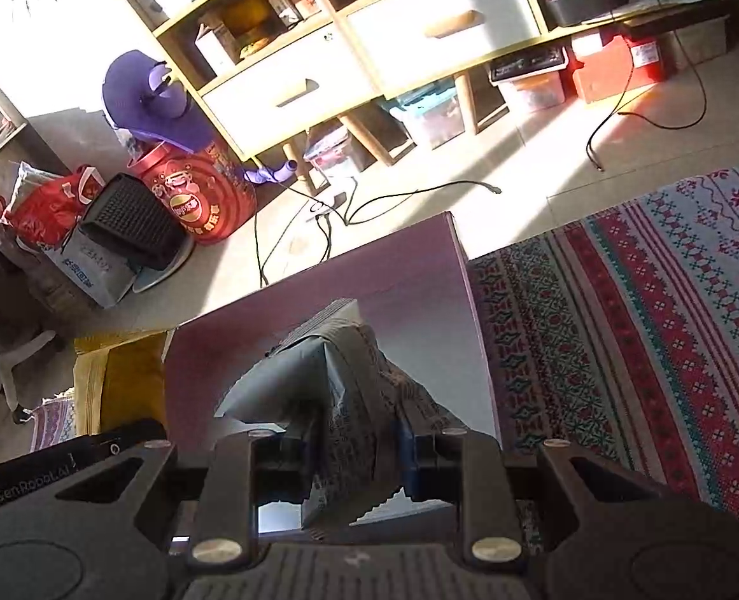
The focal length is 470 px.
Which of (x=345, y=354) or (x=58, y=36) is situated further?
(x=58, y=36)

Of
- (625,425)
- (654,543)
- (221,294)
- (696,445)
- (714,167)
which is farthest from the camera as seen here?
(221,294)

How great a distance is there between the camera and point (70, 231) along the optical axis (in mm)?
1246

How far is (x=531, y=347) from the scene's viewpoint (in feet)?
0.860

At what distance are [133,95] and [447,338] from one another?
108.6 centimetres

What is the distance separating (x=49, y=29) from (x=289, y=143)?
912 millimetres

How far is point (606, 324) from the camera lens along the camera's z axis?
9.69 inches

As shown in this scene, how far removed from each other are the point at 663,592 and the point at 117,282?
5.366 ft

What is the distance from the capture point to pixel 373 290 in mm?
347

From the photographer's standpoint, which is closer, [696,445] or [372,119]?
[696,445]

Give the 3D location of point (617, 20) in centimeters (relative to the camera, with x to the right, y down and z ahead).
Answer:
(52.7, -58.7, 77.0)

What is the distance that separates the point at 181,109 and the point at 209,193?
263mm

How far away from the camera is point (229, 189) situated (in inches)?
50.07

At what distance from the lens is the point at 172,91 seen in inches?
39.95

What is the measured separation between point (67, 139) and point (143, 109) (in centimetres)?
59.8

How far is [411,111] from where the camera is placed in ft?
3.412

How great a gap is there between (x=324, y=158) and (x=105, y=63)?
0.775m

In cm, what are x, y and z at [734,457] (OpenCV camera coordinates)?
(17.0, 7.2, 16.1)

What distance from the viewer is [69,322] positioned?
5.084ft

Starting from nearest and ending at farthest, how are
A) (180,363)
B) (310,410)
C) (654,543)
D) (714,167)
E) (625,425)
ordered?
(654,543) < (310,410) < (625,425) < (180,363) < (714,167)

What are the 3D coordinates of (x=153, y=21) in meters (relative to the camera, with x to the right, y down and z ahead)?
(-0.482, -0.629, 0.853)

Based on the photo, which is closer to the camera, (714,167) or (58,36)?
(714,167)

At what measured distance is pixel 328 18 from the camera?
852mm
